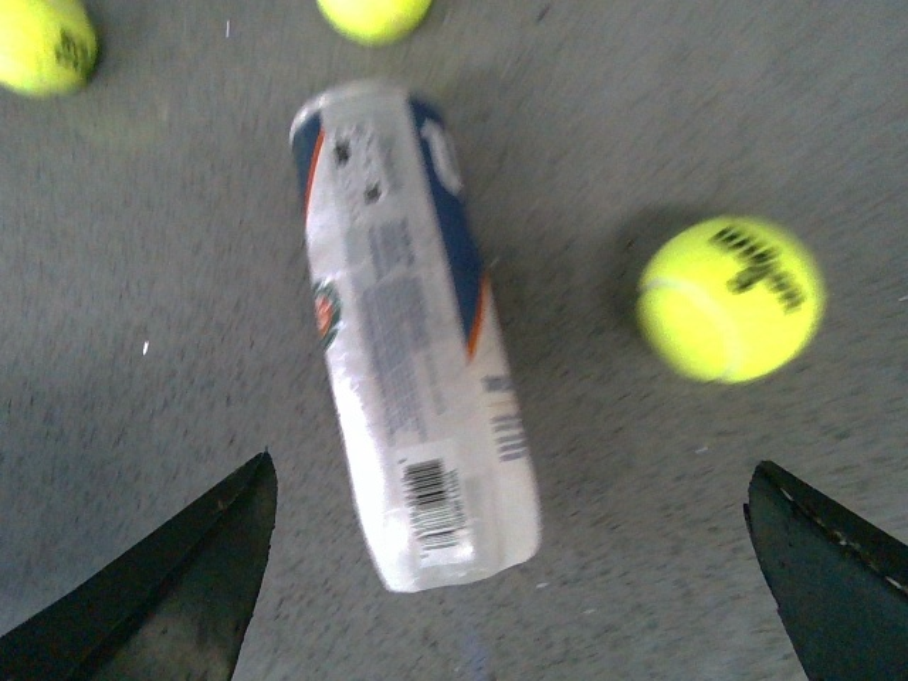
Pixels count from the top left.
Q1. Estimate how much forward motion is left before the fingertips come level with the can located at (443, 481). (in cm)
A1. 7.6 cm.

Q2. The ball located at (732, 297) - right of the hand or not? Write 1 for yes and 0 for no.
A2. 1

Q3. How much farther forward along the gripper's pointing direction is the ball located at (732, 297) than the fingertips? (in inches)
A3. 3.9 in.

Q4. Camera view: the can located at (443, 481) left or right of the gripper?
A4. Left.

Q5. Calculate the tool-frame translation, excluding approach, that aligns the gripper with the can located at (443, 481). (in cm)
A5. 1.2 cm to the left, then 7.4 cm down.

